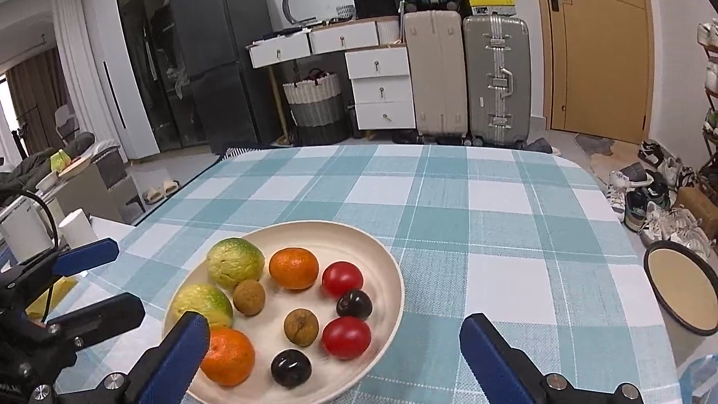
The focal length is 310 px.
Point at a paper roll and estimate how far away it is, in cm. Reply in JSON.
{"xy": [76, 230], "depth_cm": 51.9}
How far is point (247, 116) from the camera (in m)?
2.018
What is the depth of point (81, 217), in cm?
53.2
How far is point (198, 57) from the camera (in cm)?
182.0
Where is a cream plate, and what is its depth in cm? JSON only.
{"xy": [258, 396], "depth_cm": 18.8}
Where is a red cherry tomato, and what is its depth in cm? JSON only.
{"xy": [341, 278], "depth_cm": 23.9}
